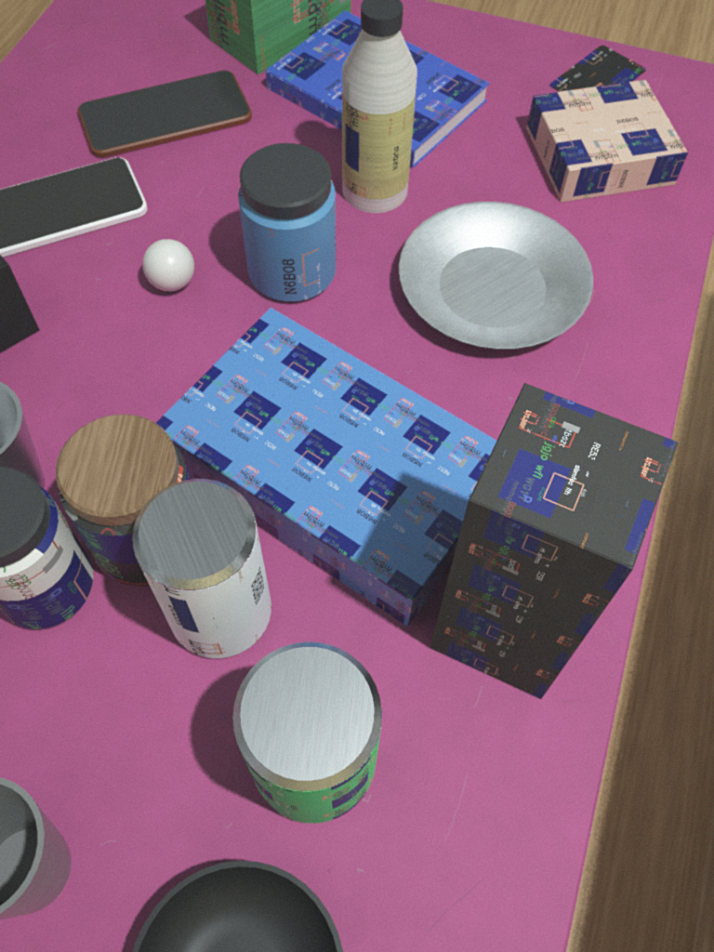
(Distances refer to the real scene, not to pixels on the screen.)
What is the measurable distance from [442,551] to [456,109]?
449 millimetres

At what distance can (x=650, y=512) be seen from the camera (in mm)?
390

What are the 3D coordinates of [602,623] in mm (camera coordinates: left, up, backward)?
(-160, -96, -579)

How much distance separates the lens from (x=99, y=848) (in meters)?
0.509

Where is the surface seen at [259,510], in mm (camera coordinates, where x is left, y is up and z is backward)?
(64, -23, -585)

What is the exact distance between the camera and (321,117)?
0.815m

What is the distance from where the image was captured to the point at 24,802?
0.457 m

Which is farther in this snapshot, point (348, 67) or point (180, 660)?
point (348, 67)

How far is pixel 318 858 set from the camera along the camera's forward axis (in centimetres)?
50.7

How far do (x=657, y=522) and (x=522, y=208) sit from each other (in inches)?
29.24

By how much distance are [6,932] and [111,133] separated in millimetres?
632

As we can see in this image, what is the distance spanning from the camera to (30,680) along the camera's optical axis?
21.89 inches

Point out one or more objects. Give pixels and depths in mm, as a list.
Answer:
- can (309, 730): 434 mm
- card (599, 71): 853 mm

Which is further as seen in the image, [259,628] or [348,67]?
[348,67]

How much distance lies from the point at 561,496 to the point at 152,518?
0.217 m

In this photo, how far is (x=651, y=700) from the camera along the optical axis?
1.206m

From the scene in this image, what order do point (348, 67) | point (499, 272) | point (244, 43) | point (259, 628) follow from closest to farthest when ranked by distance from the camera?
point (259, 628), point (348, 67), point (499, 272), point (244, 43)

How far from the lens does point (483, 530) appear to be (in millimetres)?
409
